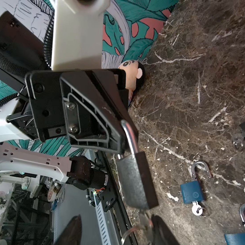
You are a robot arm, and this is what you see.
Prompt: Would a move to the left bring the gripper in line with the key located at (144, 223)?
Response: No

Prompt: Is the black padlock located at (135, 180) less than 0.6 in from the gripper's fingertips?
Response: No

